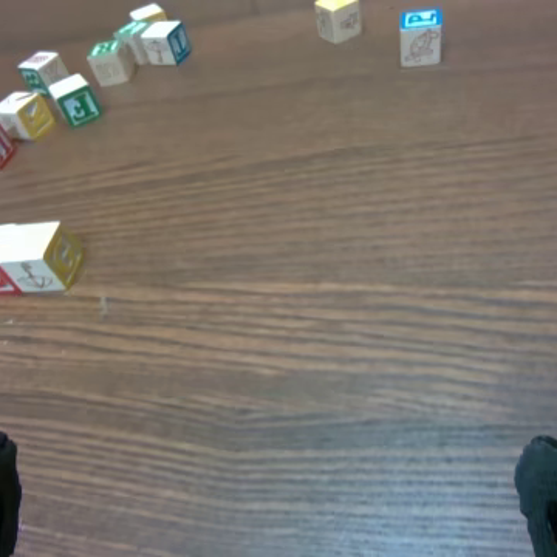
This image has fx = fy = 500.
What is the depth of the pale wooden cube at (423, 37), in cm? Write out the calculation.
Real size: about 2.9 cm
Opposite edges: (401, 37), (441, 37)
Size in pixels = 441 - 401 = 40 px
Depth = focal length * real size / size in pixels = 500 * 2.9 / 40 = 36.2 cm
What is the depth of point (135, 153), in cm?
38.6
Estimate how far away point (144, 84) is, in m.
0.467
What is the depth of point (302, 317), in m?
0.248
